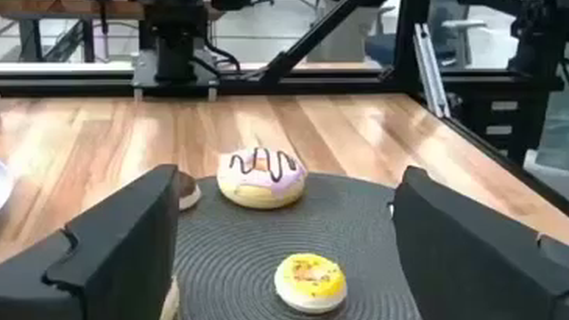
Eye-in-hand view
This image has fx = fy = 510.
- Is the target, the small yellow donut near (311, 280), left or right of where the fingers are?
- Right
- Self-check: in my camera frame, up or down to aim at the small yellow donut near (311, 280)?
- Down
